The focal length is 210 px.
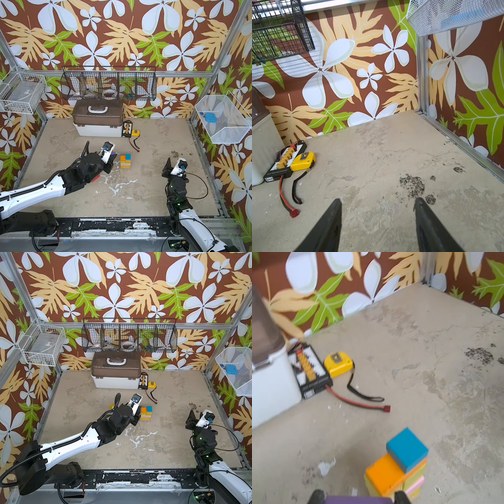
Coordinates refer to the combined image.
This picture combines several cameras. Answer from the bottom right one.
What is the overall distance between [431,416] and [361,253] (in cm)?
45.3

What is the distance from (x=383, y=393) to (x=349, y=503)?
0.34 m

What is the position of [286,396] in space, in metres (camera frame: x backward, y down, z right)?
(-0.380, 0.032, -0.170)

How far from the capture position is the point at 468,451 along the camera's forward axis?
35.0 cm

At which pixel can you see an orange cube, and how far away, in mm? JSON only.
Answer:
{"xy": [384, 473], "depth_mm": 208}

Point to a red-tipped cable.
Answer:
(387, 409)

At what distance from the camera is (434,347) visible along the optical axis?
20.37 inches

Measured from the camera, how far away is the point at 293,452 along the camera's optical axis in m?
0.35

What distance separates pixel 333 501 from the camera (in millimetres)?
85

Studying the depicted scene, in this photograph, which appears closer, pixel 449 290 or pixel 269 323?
pixel 269 323

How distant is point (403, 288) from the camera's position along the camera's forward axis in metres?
0.72

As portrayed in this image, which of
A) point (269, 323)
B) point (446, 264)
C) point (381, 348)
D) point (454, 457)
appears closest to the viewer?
point (269, 323)

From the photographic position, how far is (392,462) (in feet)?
0.71

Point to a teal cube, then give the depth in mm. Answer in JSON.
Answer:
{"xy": [408, 449], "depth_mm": 209}

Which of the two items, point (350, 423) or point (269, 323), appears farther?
point (350, 423)

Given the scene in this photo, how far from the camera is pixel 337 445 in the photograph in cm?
35.8

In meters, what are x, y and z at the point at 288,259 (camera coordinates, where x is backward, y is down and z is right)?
(-0.476, -0.253, -0.205)

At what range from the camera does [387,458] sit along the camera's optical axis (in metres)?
0.22

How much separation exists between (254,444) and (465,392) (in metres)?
0.40

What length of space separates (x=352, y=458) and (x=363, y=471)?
2.7 cm
